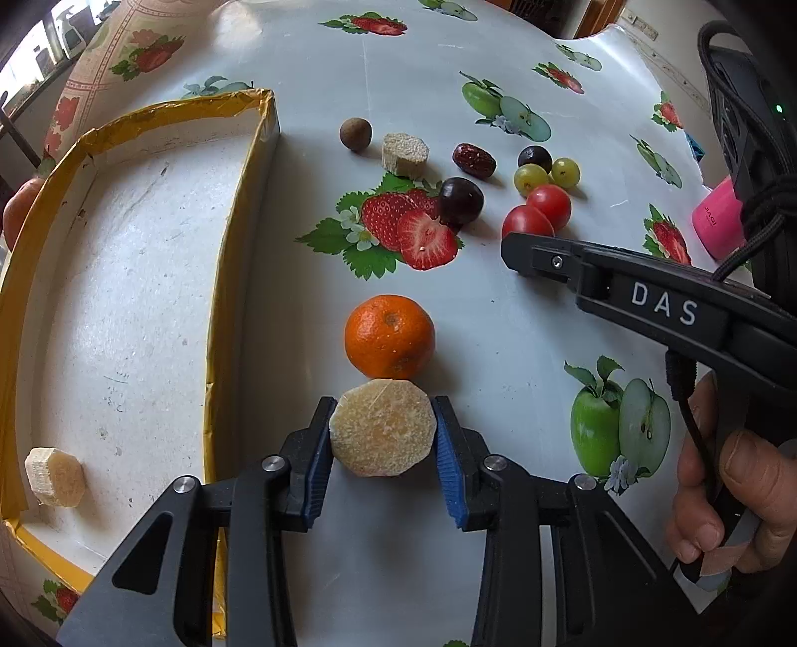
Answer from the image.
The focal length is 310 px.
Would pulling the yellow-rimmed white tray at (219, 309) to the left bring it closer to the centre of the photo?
no

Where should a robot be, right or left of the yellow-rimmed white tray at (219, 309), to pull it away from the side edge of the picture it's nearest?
right

